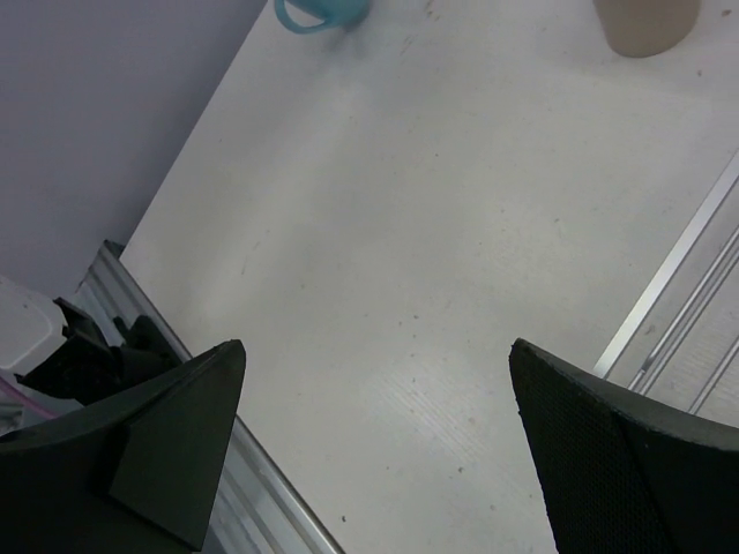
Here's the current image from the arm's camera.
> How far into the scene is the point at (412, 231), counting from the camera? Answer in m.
About 0.409 metres.
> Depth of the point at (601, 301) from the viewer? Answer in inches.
The camera is 12.2 inches from the point at (601, 301).
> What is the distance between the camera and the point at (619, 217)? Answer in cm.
Close to 31.8 centimetres.
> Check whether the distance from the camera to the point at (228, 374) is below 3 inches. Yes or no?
no
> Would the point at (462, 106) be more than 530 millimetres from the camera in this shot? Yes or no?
no
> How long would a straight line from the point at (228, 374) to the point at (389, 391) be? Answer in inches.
Roughly 10.3 inches in a straight line.
